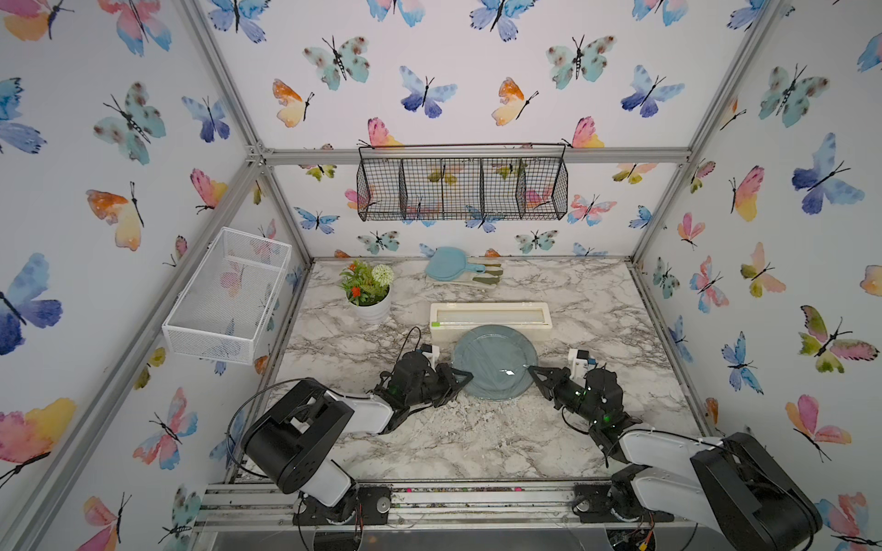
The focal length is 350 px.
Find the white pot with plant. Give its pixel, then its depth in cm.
(367, 290), 94.9 cm
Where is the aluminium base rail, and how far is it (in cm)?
(448, 504), 76.7 cm
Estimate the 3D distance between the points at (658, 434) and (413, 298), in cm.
76.0
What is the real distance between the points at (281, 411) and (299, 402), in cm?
2.4
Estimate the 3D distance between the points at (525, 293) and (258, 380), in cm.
84.4
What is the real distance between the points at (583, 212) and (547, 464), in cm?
76.8
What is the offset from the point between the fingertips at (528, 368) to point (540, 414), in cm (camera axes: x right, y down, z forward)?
3.7, 12.2, 2.7
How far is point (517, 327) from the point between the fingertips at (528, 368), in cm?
13.7
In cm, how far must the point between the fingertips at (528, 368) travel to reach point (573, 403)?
14.4
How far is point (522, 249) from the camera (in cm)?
125.6
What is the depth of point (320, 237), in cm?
119.0
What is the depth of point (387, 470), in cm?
80.3
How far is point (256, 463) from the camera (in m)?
0.454
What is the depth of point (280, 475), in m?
0.433
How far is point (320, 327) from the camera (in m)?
1.061
